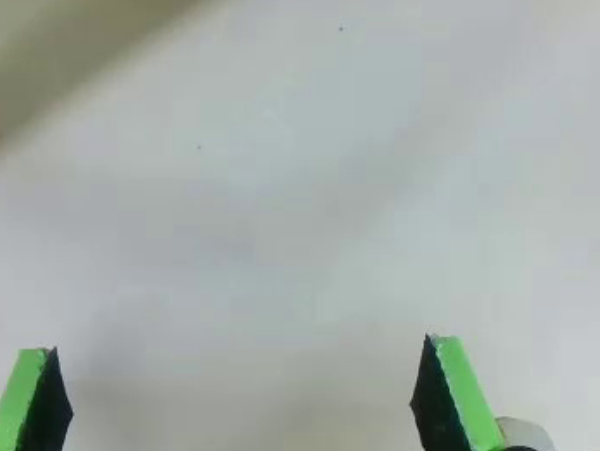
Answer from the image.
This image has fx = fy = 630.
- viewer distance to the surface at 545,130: 23.4 cm
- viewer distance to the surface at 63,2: 23.7 cm
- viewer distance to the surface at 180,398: 23.1 cm
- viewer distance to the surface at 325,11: 23.7 cm
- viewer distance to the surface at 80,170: 23.5 cm
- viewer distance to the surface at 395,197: 23.3 cm
